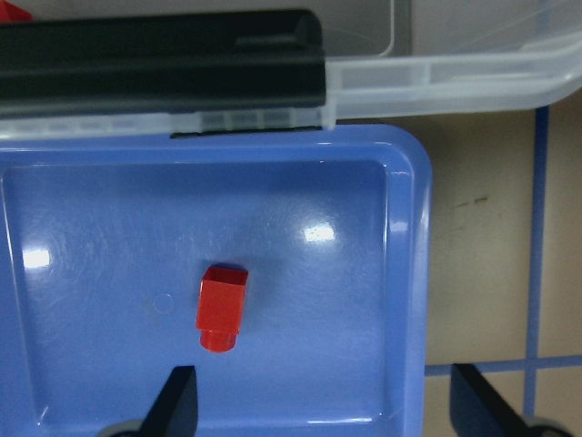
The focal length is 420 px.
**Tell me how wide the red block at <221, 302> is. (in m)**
0.031 metres

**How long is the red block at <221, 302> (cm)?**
6.1 centimetres

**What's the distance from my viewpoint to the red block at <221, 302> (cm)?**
29.8 centimetres

